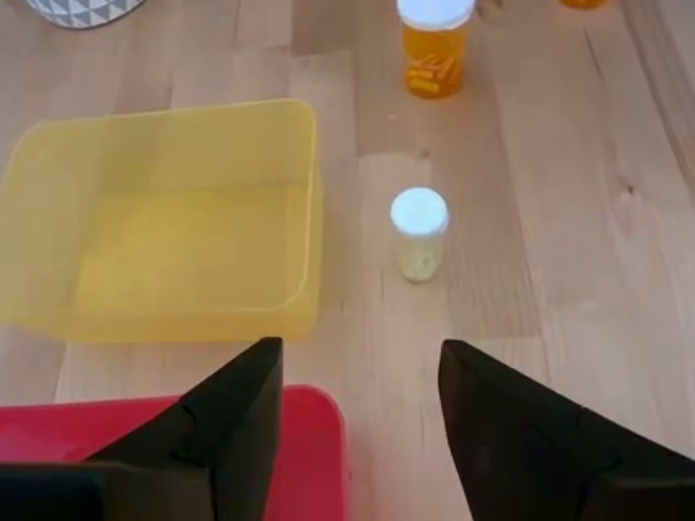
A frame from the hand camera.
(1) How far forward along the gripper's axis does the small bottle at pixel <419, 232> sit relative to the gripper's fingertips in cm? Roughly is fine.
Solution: 15 cm
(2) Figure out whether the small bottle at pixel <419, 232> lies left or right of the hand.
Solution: Right
